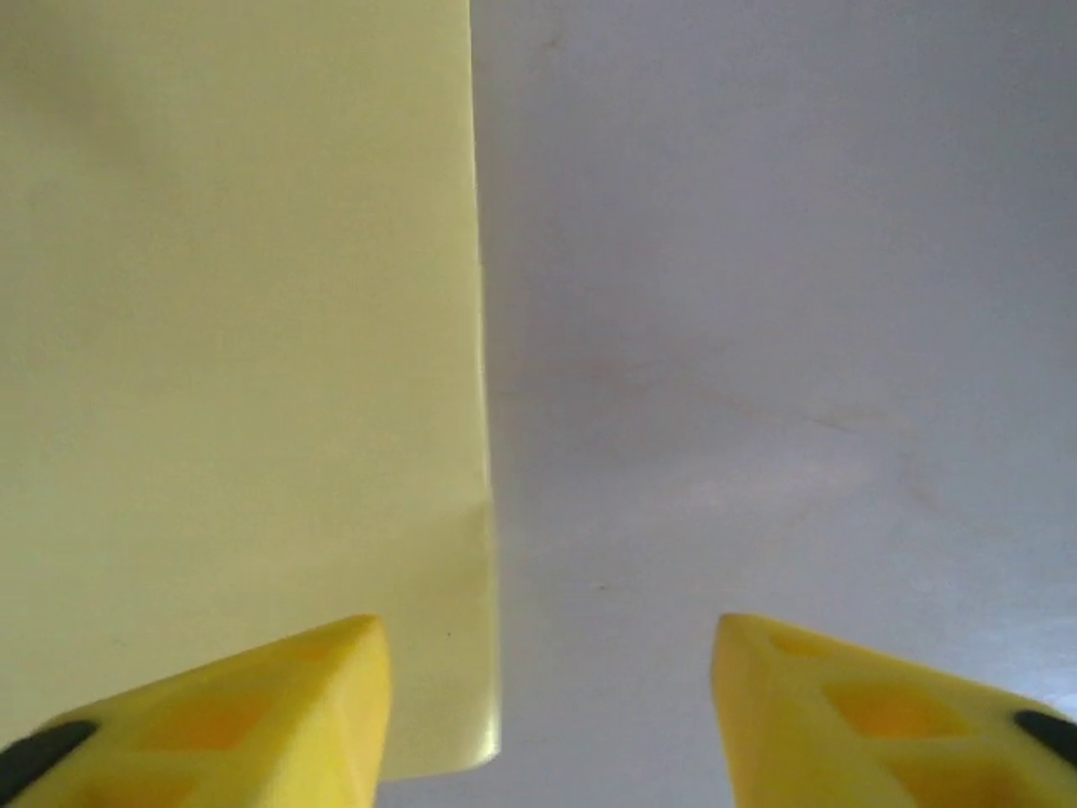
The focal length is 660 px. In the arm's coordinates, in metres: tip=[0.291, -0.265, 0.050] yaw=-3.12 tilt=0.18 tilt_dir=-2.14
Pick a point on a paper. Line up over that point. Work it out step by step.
Paper: at (236, 337)
Going straight down, the gripper lands at: (532, 536)
Gap right in the image ~ -0.048 m
Gap up in the image ~ 0.040 m
Image right, in the arm's axes = (cos(yaw), sin(yaw)) = (cos(-3.12), sin(-3.12)) = (-1.000, -0.022)
Image up, in the arm's axes = (-sin(yaw), cos(yaw)) = (0.022, -1.000)
Move = gap right * image right + gap up * image up = -0.048 * (-1.000, -0.022) + 0.040 * (0.022, -1.000) = (0.049, -0.039) m
Target = tip + move = (0.291, -0.265) + (0.049, -0.039) = (0.340, -0.304) m
Distance to move = sqrt(0.049**2 + (-0.039)**2) = 0.063 m
Lined up before the move (within 0.02 m)? 0.063 >= 0.02, so no
